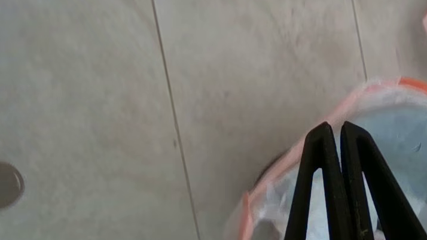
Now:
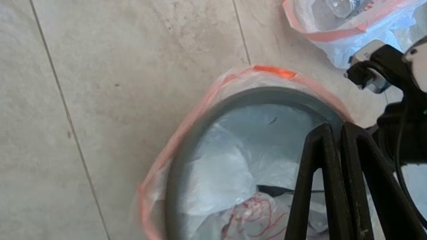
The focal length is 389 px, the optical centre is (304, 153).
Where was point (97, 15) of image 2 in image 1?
[214, 19]
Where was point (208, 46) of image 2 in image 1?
[323, 57]
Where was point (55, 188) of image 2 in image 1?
[156, 200]
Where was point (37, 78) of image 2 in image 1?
[150, 82]
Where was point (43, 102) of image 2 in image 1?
[154, 108]
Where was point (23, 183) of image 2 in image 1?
[126, 192]
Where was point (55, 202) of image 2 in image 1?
[155, 215]
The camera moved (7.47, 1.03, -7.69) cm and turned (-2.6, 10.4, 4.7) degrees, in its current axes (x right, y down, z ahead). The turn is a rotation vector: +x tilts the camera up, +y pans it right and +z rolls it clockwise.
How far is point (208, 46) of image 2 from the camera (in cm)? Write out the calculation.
In image 1: (323, 57)
Lens distortion: small
With the camera's turn undone = (323, 57) rotated by (2.6, -10.4, -4.7) degrees = (243, 39)
Parallax in x = 243 - 208 = 35 px
Pixels from centre = 243 - 304 = -61 px
Depth = (focal length * move right - pixels from centre * move ahead) / parallax = (389 * 7.47 - (-61) * (-7.69)) / 35 = (2905.83 - 469.09) / 35 = 2436.74 / 35 = 69.6 cm
